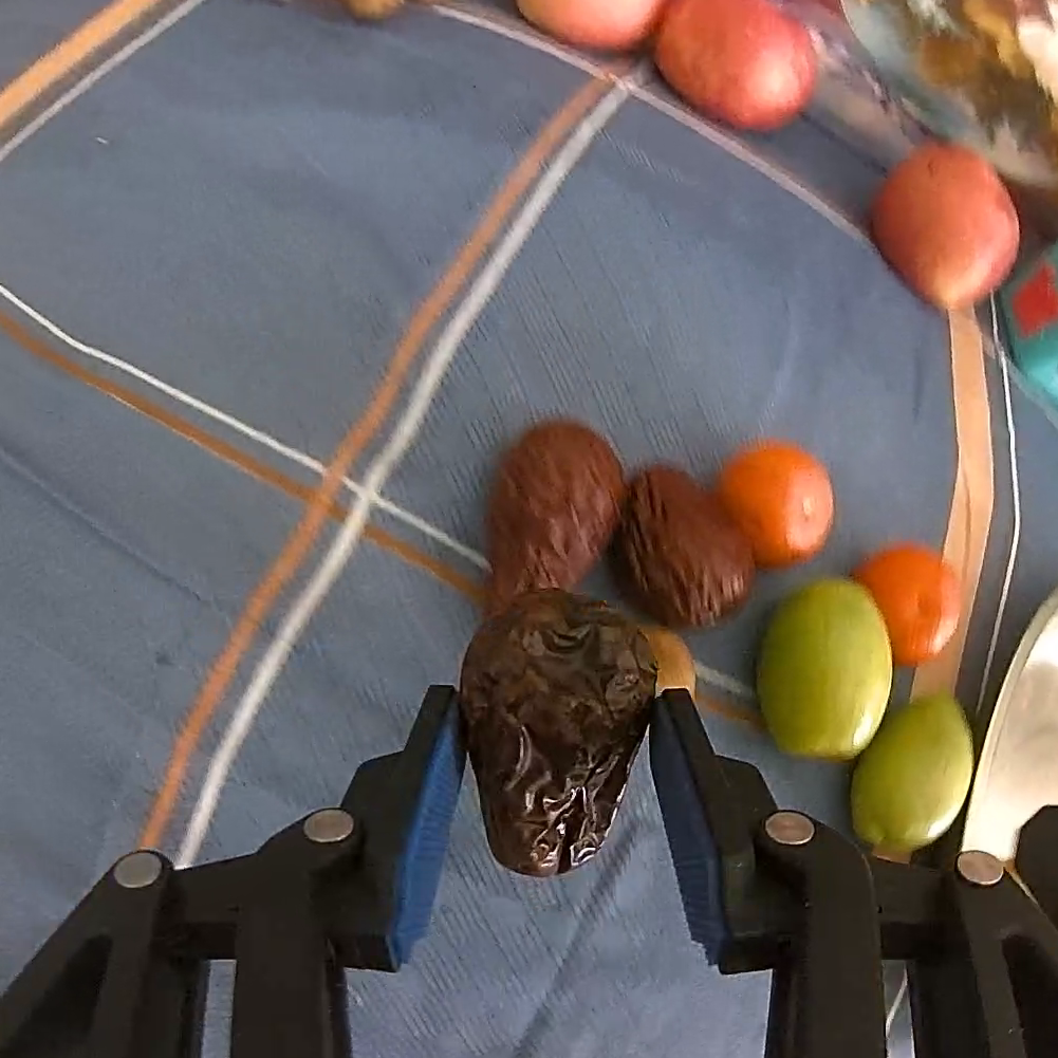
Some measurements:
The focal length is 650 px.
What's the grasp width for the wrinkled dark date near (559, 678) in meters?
Roughly 0.031 m.
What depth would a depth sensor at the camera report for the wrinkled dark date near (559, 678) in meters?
Looks like 0.102 m.
